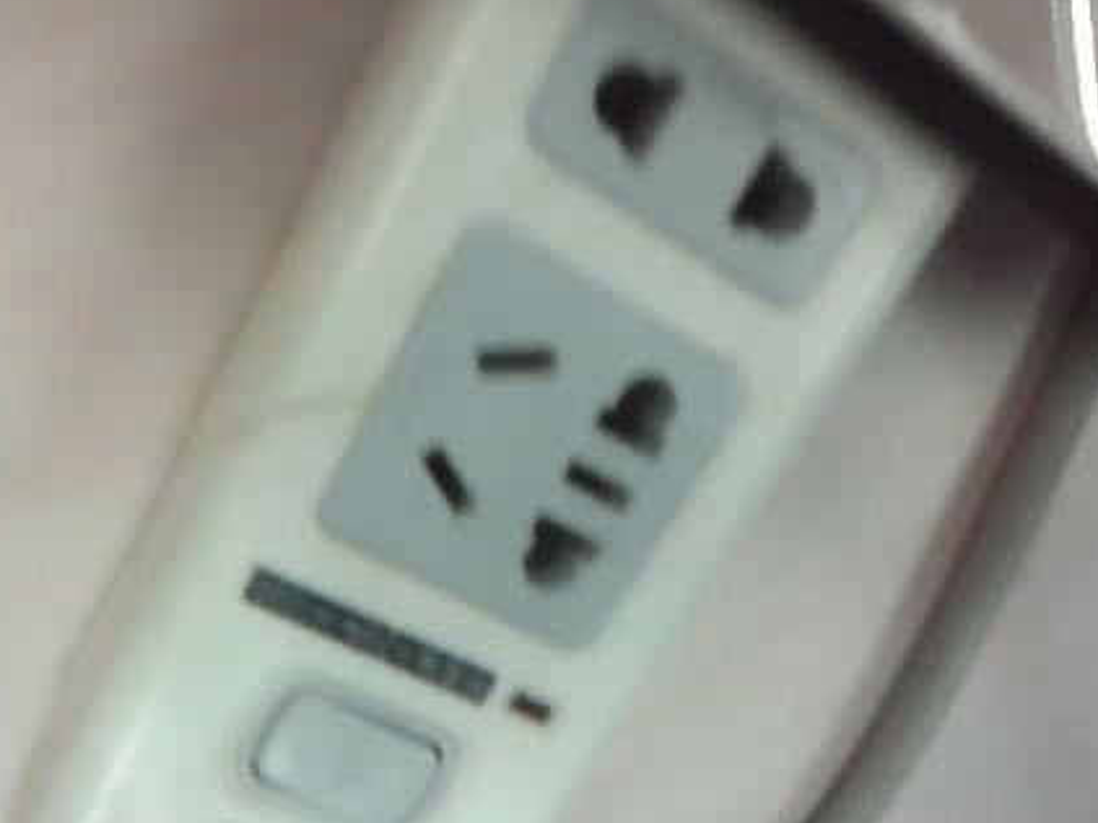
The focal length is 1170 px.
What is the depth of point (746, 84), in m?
0.110
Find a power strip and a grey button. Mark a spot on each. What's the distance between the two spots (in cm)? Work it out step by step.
Power strip: at (595, 255), depth: about 11.4 cm
Grey button: at (330, 756), depth: about 12.9 cm
Gap in the image plane: about 5.7 cm
Depth gap = 12.9 - 11.4 = 1.5 cm
Distance = sqrt(gap in the image plane^2 + depth gap^2) = sqrt(5.7^2 + 1.5^2) = 5.9 cm
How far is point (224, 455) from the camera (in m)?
0.118
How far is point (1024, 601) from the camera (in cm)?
17.9
